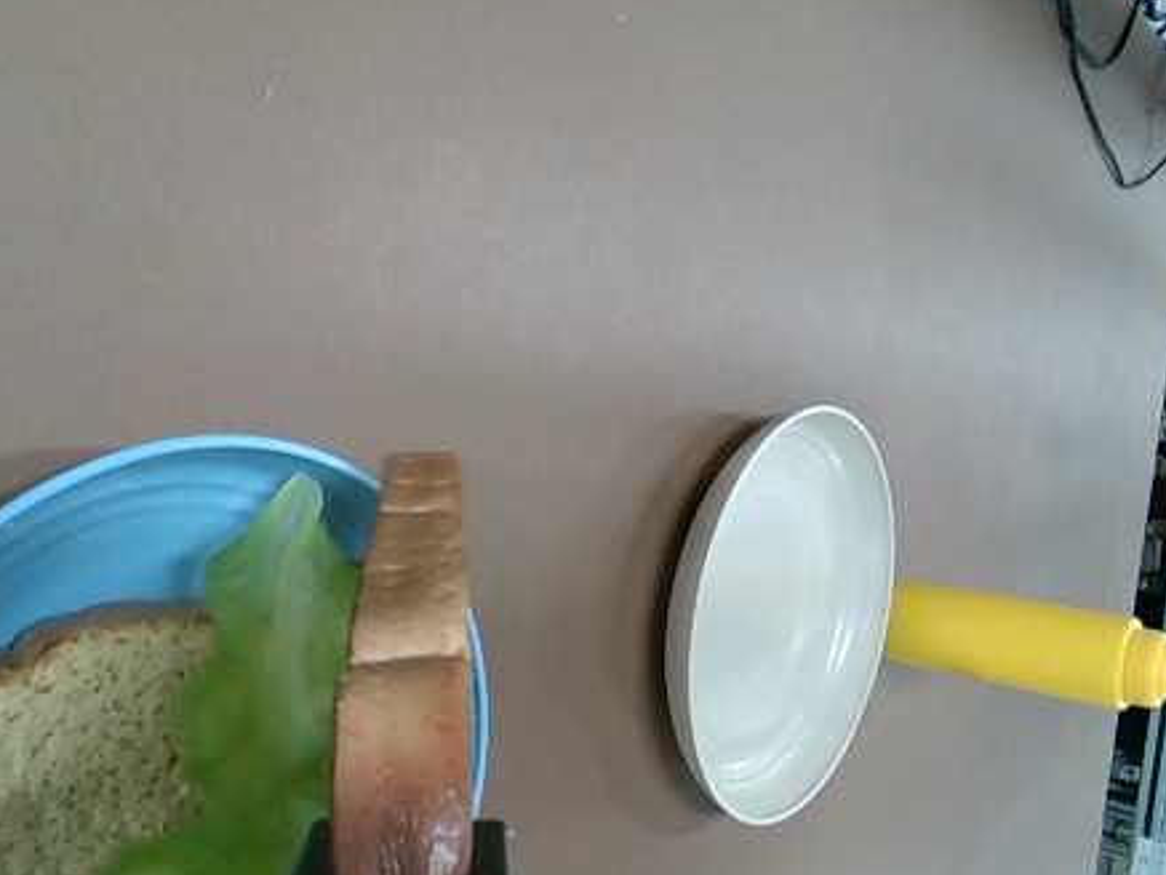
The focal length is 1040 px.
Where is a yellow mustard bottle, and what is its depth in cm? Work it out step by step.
Location: (1087, 654)
Edges: (1056, 694), (1075, 608)
Size in the image = √((1075 − 1056)² + (694 − 608)²) = 88 px
Actual size ≈ 4.6 cm
Distance from the camera = focal length × actual size ÷ size in the image = 1040 × 4.6 ÷ 88 = 54.4 cm
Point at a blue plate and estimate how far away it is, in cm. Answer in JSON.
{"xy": [126, 526], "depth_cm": 25.2}
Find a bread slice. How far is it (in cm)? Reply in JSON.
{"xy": [9, 772], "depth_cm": 23.4}
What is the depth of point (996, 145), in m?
0.66
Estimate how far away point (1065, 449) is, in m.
0.86
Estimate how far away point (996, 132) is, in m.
0.66
